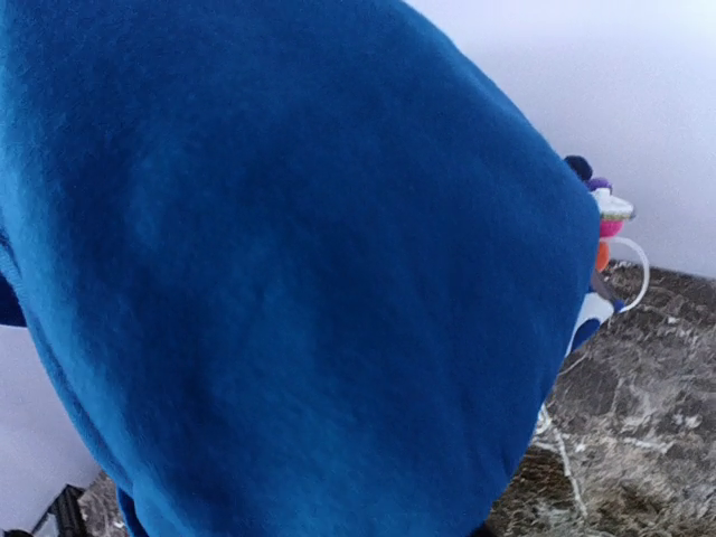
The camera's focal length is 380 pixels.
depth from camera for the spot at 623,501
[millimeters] 211 mm
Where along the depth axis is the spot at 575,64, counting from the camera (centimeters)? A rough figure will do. 26 cm
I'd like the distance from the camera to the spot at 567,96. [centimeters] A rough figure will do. 29 cm
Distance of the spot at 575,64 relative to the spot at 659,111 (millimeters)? 87 mm
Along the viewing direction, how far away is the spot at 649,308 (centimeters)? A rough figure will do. 31 cm
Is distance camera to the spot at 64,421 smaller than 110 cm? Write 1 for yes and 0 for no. 1
